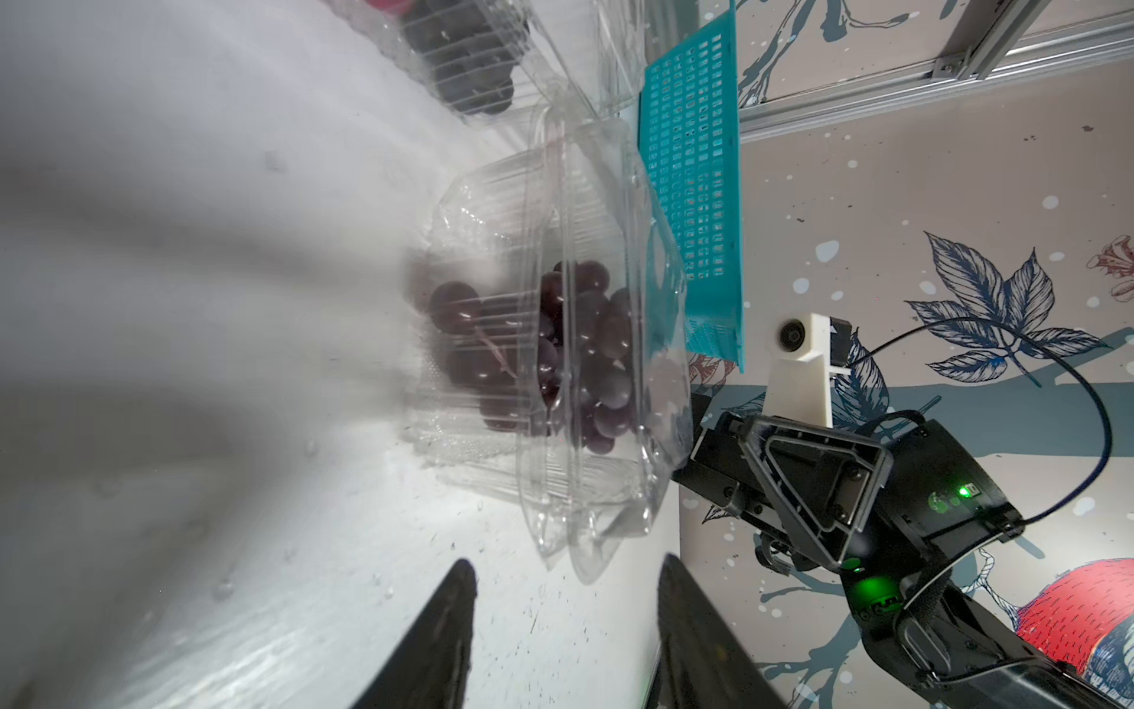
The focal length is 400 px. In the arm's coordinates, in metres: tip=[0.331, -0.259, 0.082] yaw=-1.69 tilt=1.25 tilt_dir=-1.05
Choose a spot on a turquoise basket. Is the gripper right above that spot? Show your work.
Turquoise basket: pixel (687, 111)
Where the gripper would land: (362, 537)
Error right in the picture ≈ 0.312 m
Error up in the picture ≈ 0.322 m
Picture right, in the arm's axes = (cos(yaw), sin(yaw)) = (cos(-1.69), sin(-1.69)) = (-0.119, -0.993)
Picture up, in the arm's axes = (-sin(yaw), cos(yaw)) = (0.993, -0.119)
Move = error right * picture right + error up * picture up = 0.312 * (-0.119, -0.993) + 0.322 * (0.993, -0.119) = (0.283, -0.348) m
Goal = tip + move = (0.331, -0.259) + (0.283, -0.348) = (0.614, -0.607) m
Length of the move = sqrt(0.283^2 + (-0.348)^2) = 0.449 m
Lined up (within 0.02 m)? 0.449 >= 0.02, so no
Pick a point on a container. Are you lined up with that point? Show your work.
Container: pixel (486, 52)
Where the gripper would land: (362, 537)
Error right in the picture ≈ 0.011 m
Error up in the picture ≈ 0.150 m
Picture right, in the arm's axes = (cos(yaw), sin(yaw)) = (cos(-1.69), sin(-1.69)) = (-0.119, -0.993)
Picture up, in the arm's axes = (-sin(yaw), cos(yaw)) = (0.993, -0.119)
Move = error right * picture right + error up * picture up = 0.011 * (-0.119, -0.993) + 0.150 * (0.993, -0.119) = (0.148, -0.029) m
Goal = tip + move = (0.331, -0.259) + (0.148, -0.029) = (0.479, -0.288) m
Length of the move = sqrt(0.148^2 + (-0.029)^2) = 0.151 m
Lined up (within 0.02 m)? 0.151 >= 0.02, so no
